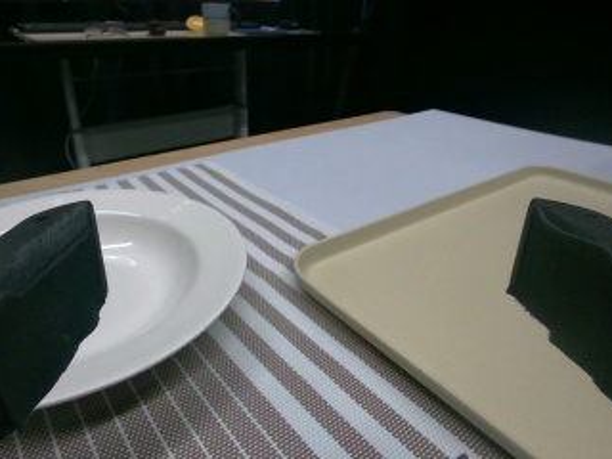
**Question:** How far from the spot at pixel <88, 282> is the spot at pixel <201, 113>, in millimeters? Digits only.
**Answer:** 1824

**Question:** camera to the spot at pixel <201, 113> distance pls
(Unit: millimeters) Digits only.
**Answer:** 1780

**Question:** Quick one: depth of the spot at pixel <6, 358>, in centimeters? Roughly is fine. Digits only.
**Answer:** 6

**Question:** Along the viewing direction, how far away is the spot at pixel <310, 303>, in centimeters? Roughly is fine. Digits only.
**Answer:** 27

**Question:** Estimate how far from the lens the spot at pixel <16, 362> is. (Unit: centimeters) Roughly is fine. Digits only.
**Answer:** 6

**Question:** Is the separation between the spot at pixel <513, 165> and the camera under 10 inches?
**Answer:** No

